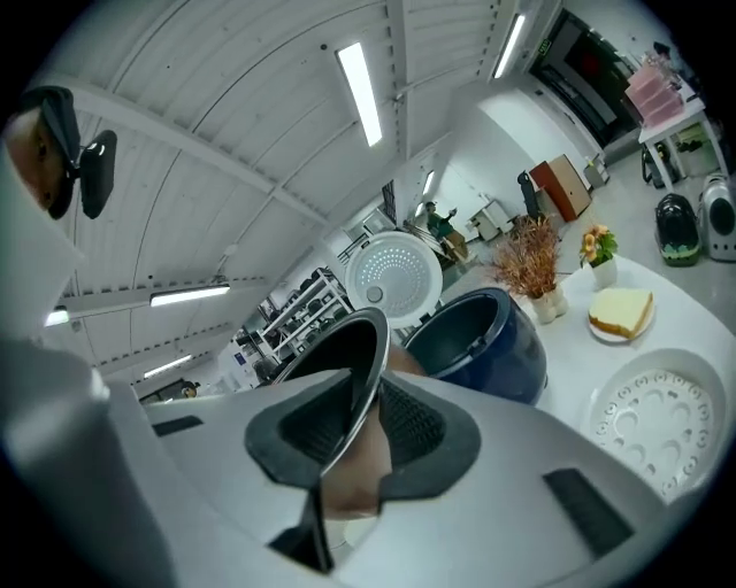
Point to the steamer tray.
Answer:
[656,419]

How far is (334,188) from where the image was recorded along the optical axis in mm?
2664

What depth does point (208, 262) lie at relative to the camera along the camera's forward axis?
76.88 inches

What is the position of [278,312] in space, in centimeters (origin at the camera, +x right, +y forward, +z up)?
(-181.4, 330.2, -52.6)

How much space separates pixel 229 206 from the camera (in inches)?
61.44

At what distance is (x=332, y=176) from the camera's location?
2370 mm

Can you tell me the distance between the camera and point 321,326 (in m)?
3.15

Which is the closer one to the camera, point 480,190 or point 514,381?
point 514,381

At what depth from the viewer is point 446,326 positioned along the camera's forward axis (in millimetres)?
396

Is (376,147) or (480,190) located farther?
(480,190)

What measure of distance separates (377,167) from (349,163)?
77.8cm

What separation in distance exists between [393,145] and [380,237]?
10.172ft

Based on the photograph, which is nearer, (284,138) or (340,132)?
(284,138)

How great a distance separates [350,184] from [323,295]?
208.7 cm

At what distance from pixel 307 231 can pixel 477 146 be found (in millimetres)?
3674

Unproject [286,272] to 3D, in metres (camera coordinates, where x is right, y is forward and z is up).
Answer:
(-1.767, 3.594, 0.320)

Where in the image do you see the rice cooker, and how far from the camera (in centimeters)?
(488, 339), 19.5 centimeters

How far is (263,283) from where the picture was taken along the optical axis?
3491 millimetres

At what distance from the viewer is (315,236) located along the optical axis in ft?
10.80
